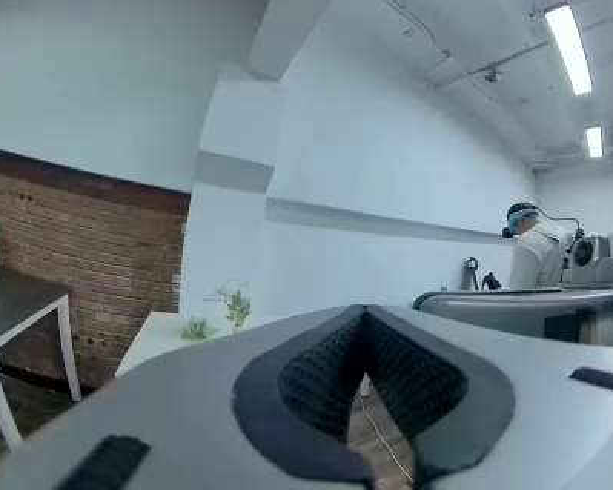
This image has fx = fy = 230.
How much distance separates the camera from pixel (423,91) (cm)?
181.7 cm
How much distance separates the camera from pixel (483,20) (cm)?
99.5 cm
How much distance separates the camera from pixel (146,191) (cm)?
126.3 cm
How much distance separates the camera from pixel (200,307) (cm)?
128.4 cm
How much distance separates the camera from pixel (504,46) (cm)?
113.3 cm
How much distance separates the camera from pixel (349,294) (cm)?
182.6 cm
